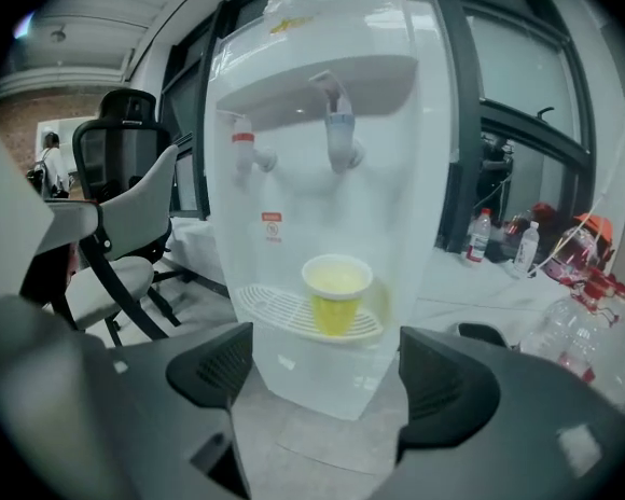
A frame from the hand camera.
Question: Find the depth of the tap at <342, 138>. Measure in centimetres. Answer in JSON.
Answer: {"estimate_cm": 11.7}

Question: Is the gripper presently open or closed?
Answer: The gripper is open.

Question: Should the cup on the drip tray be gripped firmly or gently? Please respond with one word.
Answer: Gently

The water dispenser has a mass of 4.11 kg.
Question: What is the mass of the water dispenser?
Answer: The mass of the water dispenser is 4.11 kg.

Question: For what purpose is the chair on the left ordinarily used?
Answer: It is ordinarily used for sitting.

